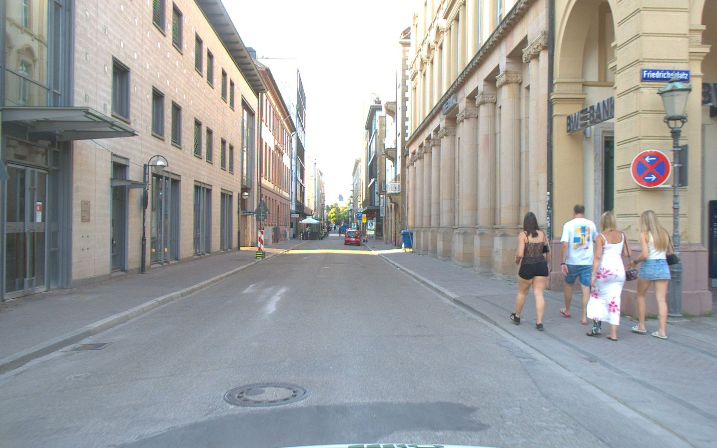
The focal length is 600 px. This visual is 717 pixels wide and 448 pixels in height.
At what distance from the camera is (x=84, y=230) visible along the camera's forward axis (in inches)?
592

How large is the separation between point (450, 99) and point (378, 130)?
39.8 m

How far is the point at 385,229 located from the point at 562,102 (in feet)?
177

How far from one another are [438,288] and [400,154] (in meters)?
34.9

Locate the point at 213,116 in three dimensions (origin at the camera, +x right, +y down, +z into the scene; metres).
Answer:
(-7.56, -4.94, 30.08)

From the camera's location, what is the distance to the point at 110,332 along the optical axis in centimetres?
939

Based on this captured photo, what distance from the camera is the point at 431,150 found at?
34.8 m

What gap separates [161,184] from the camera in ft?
73.0

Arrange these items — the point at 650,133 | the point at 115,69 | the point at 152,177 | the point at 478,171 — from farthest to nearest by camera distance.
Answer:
the point at 478,171
the point at 152,177
the point at 115,69
the point at 650,133

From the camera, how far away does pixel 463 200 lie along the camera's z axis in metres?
24.3

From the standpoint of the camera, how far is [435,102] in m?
32.3

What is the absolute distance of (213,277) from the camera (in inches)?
724

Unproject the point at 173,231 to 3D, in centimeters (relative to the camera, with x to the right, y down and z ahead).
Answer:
(-763, 43, 2411)

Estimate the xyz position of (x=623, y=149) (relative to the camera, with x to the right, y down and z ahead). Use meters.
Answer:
(4.61, -1.20, 10.70)

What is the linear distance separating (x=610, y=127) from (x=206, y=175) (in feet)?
64.8

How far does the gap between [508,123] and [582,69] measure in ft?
13.2

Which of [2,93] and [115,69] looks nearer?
[2,93]

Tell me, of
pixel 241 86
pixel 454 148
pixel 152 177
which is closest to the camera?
pixel 152 177

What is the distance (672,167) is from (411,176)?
32040mm

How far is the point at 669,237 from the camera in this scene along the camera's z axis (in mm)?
8367

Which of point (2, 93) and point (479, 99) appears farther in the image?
point (479, 99)

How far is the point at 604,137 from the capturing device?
14247 millimetres

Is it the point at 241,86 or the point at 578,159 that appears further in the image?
the point at 241,86
